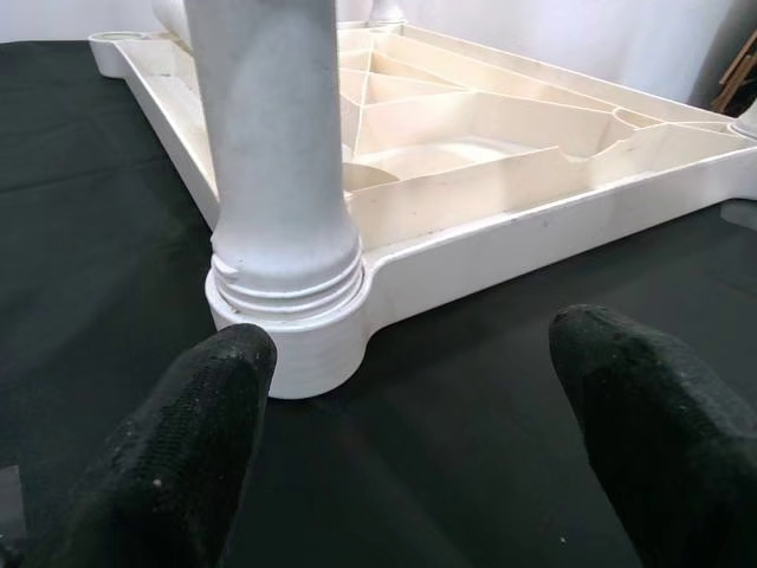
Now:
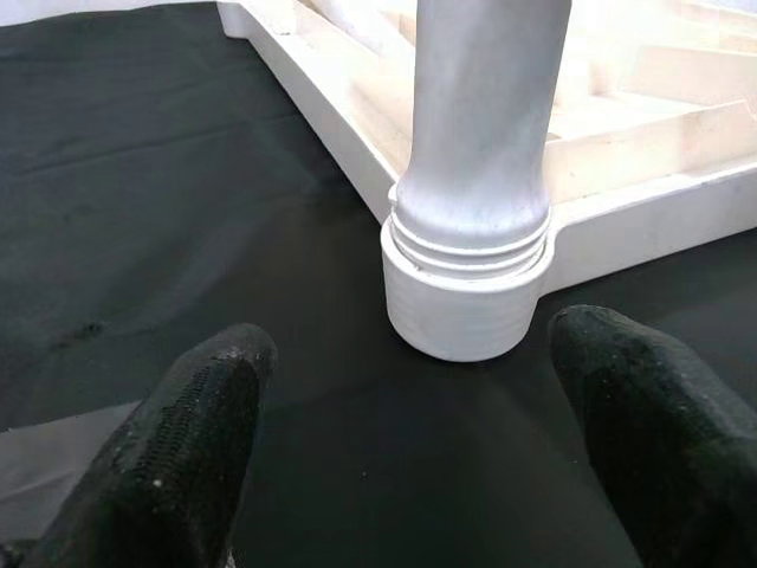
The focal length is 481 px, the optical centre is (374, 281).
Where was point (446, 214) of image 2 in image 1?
[257, 259]
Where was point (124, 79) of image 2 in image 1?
out of view
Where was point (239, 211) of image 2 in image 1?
[88, 257]
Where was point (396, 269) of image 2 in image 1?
[218, 314]
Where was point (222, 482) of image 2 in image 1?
on the gripper
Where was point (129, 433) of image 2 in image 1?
on the gripper
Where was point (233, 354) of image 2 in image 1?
on the gripper
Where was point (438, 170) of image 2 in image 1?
[245, 219]
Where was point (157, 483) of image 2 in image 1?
on the gripper
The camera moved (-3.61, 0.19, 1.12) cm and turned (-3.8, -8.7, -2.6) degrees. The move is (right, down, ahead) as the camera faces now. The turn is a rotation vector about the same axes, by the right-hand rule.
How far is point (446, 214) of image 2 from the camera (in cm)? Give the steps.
In image 1: (257, 259)
Lens distortion: small
Corrected for the turn = (257, 259) rotated by (3.8, 8.7, 2.6) degrees = (334, 224)
Shift in x = 334 - 446 = -112 px
Pixels from centre = 334 - 374 = -40 px
Depth = (focal length · move right - pixels from centre · move ahead) / shift = (481 · (-3.61) - (-40) · 1.12) / (-112) = (-1736.41 - (-44.8)) / (-112) = -1691.61 / (-112) = 15.1 cm
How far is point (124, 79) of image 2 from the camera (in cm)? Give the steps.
In image 1: out of view, so can't triangulate
Estimated depth ≈ 40.8 cm
